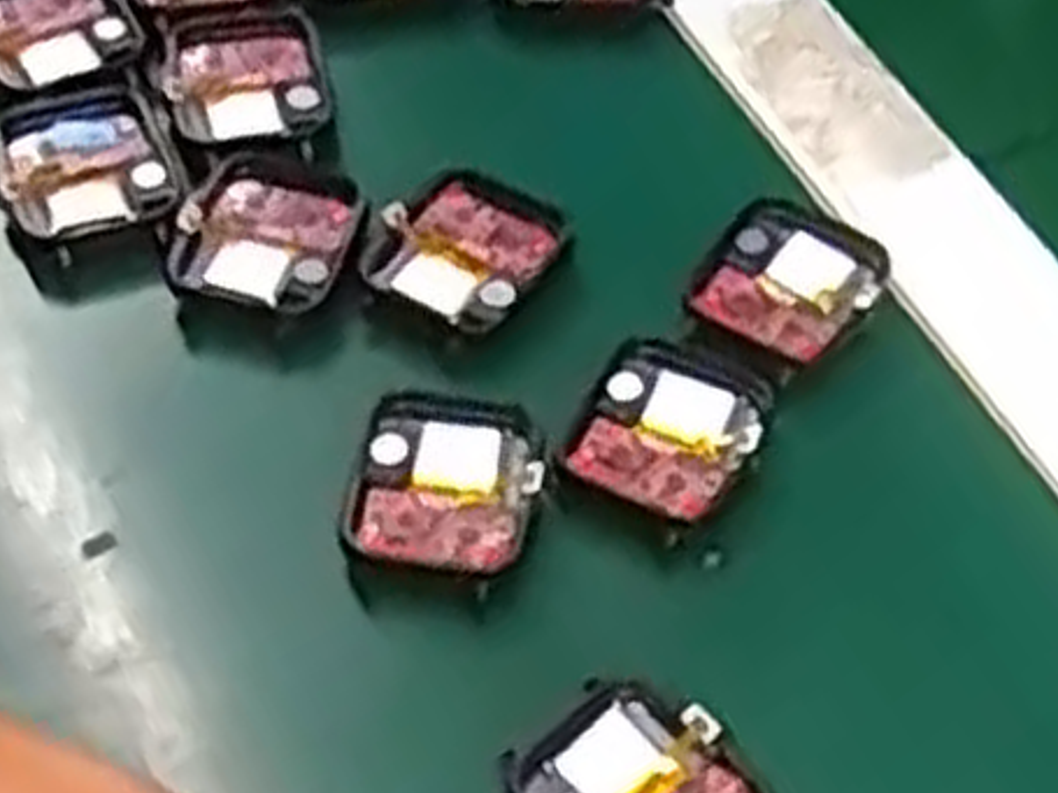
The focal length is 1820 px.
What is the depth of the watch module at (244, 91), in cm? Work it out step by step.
Edges: (154, 79), (328, 79)
Real size ≈ 4.1 cm
Size in pixels = 328 - 154 = 174 px
Distance from the camera = focal length × real size / size in pixels = 1820 × 4.1 / 174 = 42.9 cm
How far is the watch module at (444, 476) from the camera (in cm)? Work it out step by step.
Edges: (353, 471), (545, 503)
Real size ≈ 3.9 cm
Size in pixels = √((545 - 353)² + (503 - 471)²) = 195 px
Distance from the camera = focal length × real size / size in pixels = 1820 × 3.9 / 195 = 36.4 cm
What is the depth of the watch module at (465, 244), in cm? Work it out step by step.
Edges: (376, 211), (538, 290)
Real size ≈ 4.0 cm
Size in pixels = √((538 - 376)² + (290 - 211)²) = 180 px
Distance from the camera = focal length × real size / size in pixels = 1820 × 4.0 / 180 = 40.4 cm
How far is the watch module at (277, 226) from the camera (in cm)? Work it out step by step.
Edges: (168, 236), (358, 236)
Real size ≈ 4.2 cm
Size in pixels = 358 - 168 = 190 px
Distance from the camera = focal length × real size / size in pixels = 1820 × 4.2 / 190 = 40.2 cm
